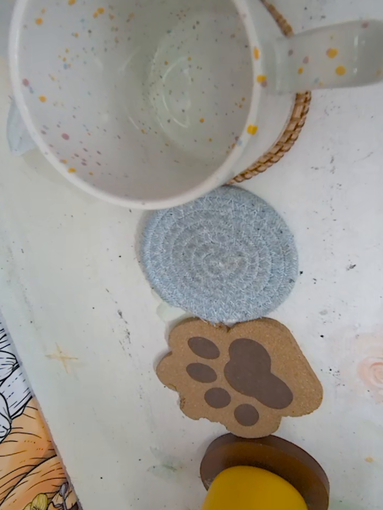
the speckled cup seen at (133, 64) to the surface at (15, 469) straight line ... 43.0 cm
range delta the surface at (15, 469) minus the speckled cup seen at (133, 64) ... 22.9 cm
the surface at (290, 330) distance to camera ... 25.9 cm
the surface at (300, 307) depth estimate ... 24.8 cm
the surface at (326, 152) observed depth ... 20.2 cm
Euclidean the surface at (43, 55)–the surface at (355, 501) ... 38.1 cm
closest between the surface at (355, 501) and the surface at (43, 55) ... the surface at (43, 55)
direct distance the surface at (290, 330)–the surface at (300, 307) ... 2.2 cm
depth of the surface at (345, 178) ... 20.4 cm
